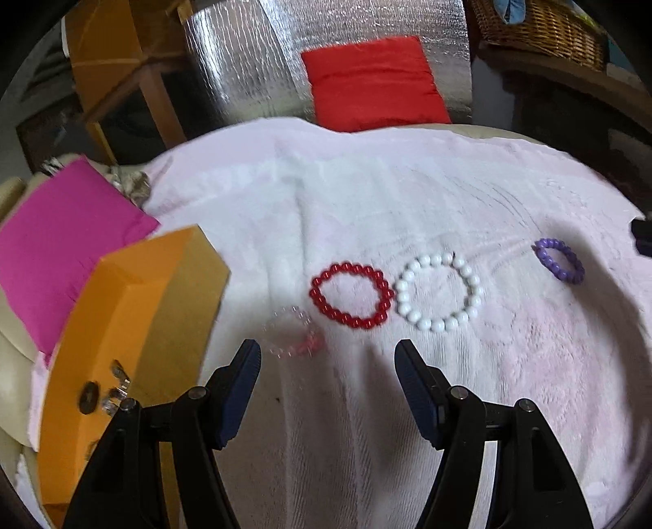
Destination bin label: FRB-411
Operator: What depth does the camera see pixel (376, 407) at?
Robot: 13.5 centimetres, roughly.
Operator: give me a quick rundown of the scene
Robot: A pale cloth is spread out with several bead bracelets lying on it, and an open box holding a few small items sits on the left. Two cushions and a silver foil panel are behind and beside the cloth. Two dark gripper fingers reach in from the bottom.
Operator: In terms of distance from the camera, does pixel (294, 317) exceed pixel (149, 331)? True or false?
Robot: True
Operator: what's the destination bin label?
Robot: The destination bin label is FRB-411.
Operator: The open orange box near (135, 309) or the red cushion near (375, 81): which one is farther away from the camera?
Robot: The red cushion sits farther back.
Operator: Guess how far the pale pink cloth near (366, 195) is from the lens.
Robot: Depth: 28.2 centimetres.
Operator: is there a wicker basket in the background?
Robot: Yes, there's a wicker basket at the top right.
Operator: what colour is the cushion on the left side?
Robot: Magenta pink
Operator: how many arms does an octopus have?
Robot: Eight
